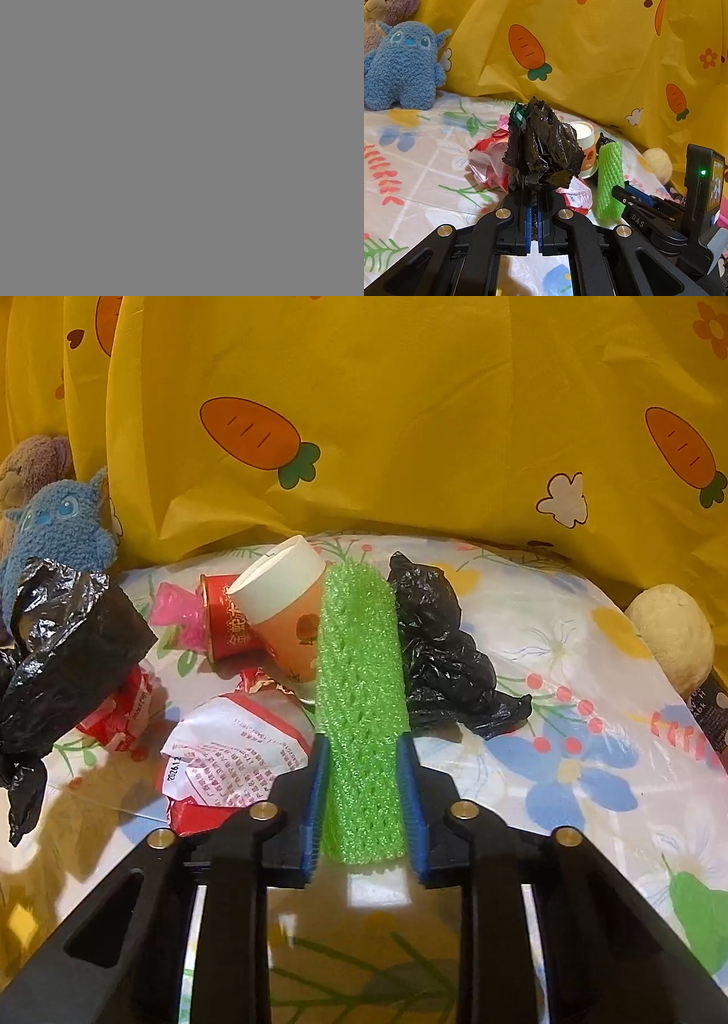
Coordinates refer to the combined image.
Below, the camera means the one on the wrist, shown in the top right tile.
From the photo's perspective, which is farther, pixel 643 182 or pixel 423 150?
pixel 643 182

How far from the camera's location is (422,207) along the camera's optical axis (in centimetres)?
17.4

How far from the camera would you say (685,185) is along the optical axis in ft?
0.44

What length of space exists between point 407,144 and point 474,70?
0.21m

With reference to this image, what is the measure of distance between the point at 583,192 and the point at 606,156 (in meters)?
0.06

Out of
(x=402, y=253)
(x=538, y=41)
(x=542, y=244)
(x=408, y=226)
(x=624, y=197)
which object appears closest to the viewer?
(x=542, y=244)

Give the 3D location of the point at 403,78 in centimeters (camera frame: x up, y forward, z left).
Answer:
(12.5, 25.4, 26.6)

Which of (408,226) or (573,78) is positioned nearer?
(408,226)

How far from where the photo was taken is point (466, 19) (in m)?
0.29

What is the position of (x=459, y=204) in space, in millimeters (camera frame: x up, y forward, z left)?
(-71, 202, 104)

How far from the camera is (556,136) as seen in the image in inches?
3.57

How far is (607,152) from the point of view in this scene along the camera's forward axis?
0.26 m

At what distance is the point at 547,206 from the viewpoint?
9.1 centimetres

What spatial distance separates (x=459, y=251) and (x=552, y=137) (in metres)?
0.07

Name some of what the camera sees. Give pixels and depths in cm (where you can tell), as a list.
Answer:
- black bag (541, 148): 8.9 cm
- cup (586, 148)
- green net (610, 179)

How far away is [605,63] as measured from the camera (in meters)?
0.41

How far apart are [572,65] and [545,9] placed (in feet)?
0.54

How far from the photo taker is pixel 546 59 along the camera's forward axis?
1.496ft
